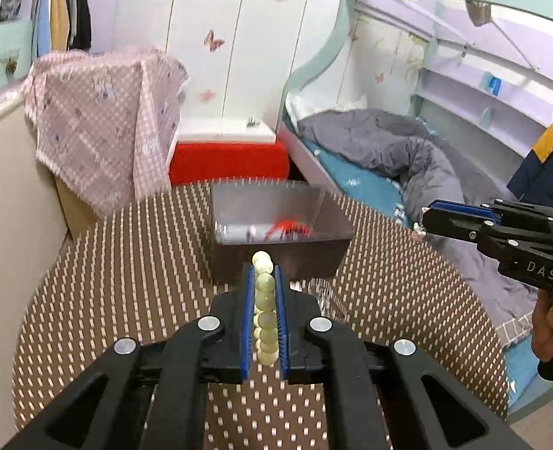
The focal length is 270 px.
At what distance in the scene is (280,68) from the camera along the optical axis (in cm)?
149.1

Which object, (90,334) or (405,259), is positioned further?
(405,259)

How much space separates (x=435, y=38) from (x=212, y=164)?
1962 millimetres

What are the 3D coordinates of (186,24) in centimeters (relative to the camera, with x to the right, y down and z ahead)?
(-49.4, -110.7, 115.5)

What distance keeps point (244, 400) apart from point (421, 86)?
7.666 ft

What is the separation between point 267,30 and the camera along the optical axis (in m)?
1.310

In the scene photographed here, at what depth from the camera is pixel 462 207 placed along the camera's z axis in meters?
0.164

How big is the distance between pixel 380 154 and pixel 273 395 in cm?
120.9

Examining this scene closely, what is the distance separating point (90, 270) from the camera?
9.53 inches

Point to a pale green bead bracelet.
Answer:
(264, 311)

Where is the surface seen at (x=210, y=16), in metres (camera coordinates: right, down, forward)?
(-0.361, -1.159, 1.162)

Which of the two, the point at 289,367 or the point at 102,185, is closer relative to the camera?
the point at 289,367

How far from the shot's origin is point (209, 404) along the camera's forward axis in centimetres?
17.6

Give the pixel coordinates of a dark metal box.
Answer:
(276, 236)

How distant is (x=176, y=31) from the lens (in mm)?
1160

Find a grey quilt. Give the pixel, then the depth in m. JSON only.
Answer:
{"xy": [387, 152], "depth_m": 1.171}

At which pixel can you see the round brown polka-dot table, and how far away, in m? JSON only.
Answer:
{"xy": [131, 294], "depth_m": 0.237}

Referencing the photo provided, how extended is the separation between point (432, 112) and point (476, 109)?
0.460 metres

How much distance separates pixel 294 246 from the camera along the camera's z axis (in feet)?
0.838

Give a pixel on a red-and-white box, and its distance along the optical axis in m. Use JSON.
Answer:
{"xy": [228, 157], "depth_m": 1.419}

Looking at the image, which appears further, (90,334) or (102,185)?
(102,185)

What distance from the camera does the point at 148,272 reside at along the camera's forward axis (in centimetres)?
26.3
